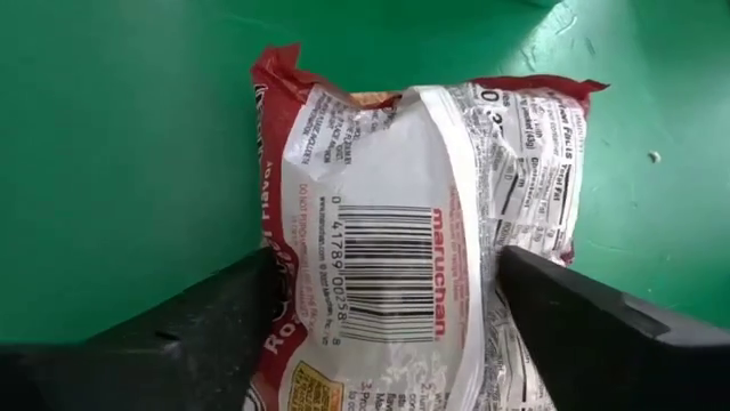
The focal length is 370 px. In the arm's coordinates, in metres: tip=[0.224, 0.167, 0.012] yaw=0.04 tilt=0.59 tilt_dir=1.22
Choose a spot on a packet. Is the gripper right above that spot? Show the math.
Packet: at (416, 176)
Going straight down, the gripper lands at: (397, 265)
Offset right in the image: about -0.004 m
Offset up in the image: about 0.020 m
Image right, in the arm's axes = (cos(yaw), sin(yaw)) = (cos(0.04), sin(0.04)) = (0.999, 0.040)
Image up, in the arm's axes = (-sin(yaw), cos(yaw)) = (-0.040, 0.999)
Move = offset right * image right + offset up * image up = -0.004 * (0.999, 0.040) + 0.020 * (-0.040, 0.999) = (-0.005, 0.020) m
Target = tip + move = (0.224, 0.167) + (-0.005, 0.020) = (0.219, 0.187) m
Distance to move = sqrt((-0.005)^2 + 0.020^2) = 0.021 m
Lined up (within 0.02 m)? 0.021 >= 0.02, so no
